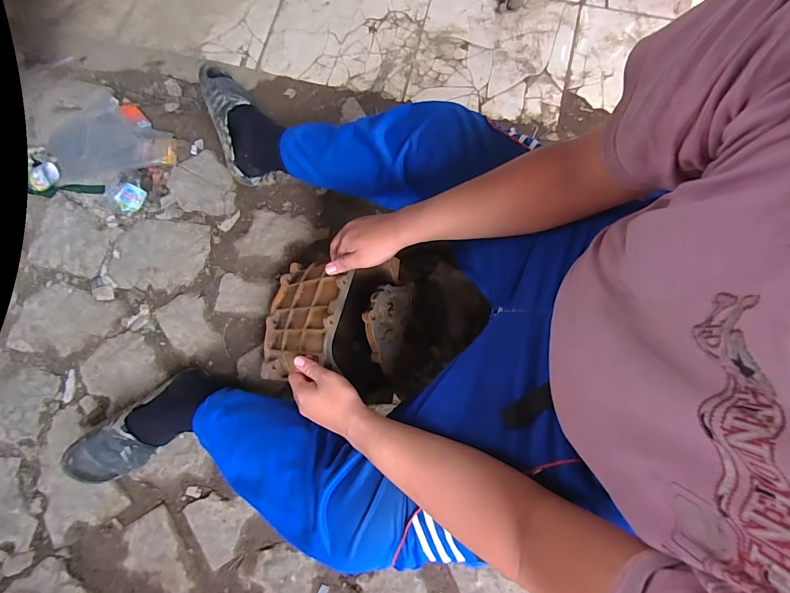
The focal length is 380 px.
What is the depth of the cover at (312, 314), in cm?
70.5
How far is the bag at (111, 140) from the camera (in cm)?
96.2
